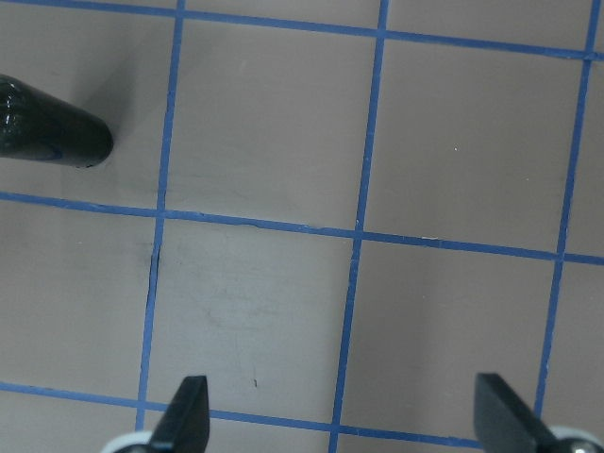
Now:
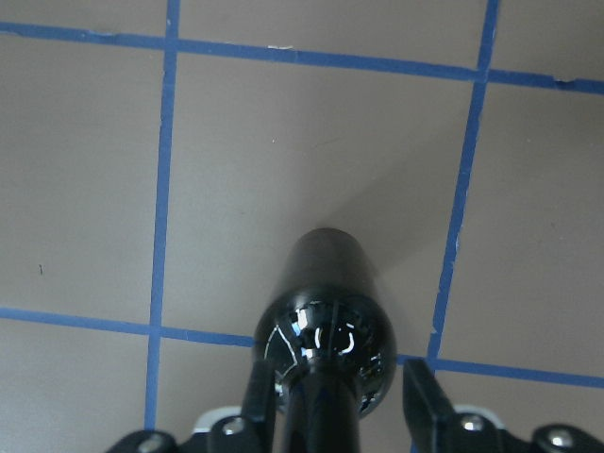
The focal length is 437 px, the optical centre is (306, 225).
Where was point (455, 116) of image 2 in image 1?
[544, 282]
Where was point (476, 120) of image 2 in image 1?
[557, 284]
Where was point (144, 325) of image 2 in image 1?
[328, 424]
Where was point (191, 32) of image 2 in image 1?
[371, 227]
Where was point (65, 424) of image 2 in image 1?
out of view
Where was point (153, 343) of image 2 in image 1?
[333, 436]
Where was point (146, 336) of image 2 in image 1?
[328, 432]
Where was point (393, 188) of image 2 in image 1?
[503, 328]
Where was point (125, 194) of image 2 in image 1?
[320, 331]
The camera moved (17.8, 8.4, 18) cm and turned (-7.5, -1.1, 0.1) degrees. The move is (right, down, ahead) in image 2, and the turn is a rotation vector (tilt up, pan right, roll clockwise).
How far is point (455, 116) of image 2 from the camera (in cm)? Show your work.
In image 1: (544, 282)
Lens distortion: small
With the camera's turn undone = (544, 282) rotated by (7.5, 1.1, -0.1) degrees = (553, 224)
Disparity in y = 224 - 116 = 108 px
Pixels from centre = 224 - 225 = -1 px
Depth = (focal length * move down - pixels from centre * move ahead) / disparity = (437 * 8.4 - (-1) * 18) / 108 = (3670.8 - (-18)) / 108 = 3688.8 / 108 = 34.2 cm
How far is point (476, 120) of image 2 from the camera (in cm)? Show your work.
In image 1: (557, 284)
Lens distortion: small
With the camera's turn undone = (557, 284) rotated by (7.5, 1.1, -0.1) degrees = (566, 226)
Disparity in y = 226 - 120 = 106 px
Pixels from centre = 226 - 225 = 1 px
Depth = (focal length * move down - pixels from centre * move ahead) / disparity = (437 * 8.4 - 1 * 18) / 106 = (3670.8 - 18) / 106 = 3652.8 / 106 = 34.5 cm
